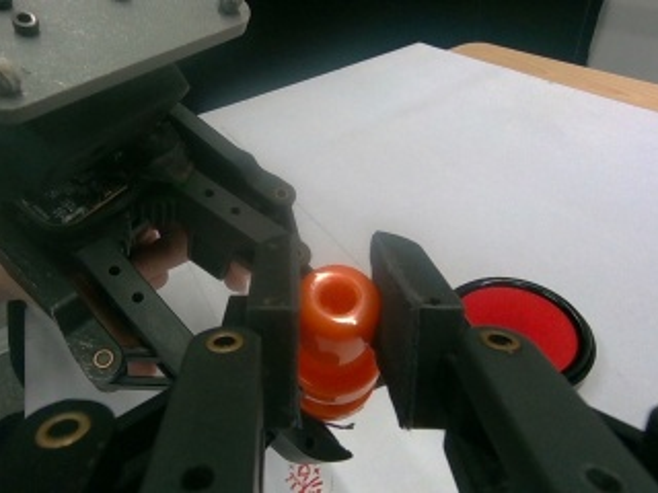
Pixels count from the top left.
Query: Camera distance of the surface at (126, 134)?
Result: About 11.5 centimeters.
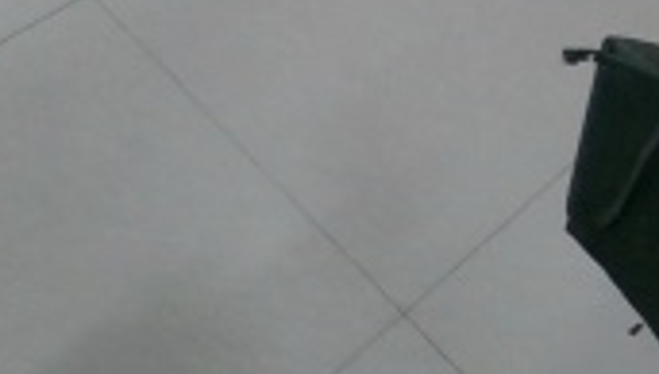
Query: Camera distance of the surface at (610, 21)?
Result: About 18.9 centimeters.
